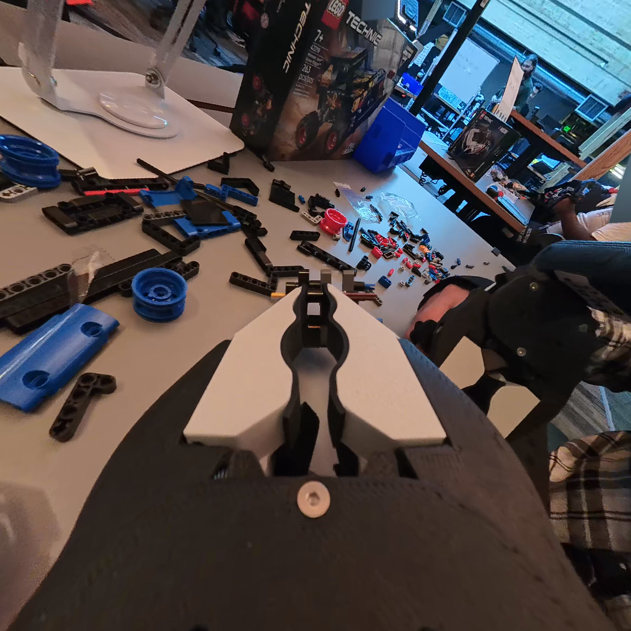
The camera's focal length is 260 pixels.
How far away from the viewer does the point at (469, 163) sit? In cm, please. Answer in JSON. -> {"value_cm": 151.5}
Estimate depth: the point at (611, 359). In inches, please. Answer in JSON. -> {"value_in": 10.8}
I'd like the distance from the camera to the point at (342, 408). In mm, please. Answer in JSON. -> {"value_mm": 70}
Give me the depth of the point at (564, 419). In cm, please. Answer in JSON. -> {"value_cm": 177.1}
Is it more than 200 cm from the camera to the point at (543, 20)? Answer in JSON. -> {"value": true}
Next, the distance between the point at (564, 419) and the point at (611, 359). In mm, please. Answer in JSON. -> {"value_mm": 2124}
